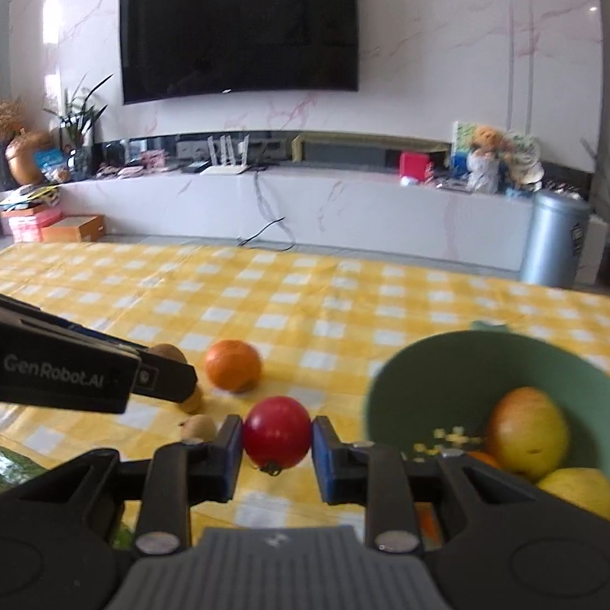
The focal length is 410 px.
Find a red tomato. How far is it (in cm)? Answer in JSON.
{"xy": [277, 439], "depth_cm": 13.3}
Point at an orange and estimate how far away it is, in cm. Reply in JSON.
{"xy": [233, 365], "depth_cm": 32.5}
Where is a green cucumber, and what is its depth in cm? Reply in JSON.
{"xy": [12, 466], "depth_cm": 21.8}
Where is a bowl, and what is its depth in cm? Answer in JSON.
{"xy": [426, 365], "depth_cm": 26.0}
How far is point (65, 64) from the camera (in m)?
1.842
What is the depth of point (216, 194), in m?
1.809
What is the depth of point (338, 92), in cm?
165.9
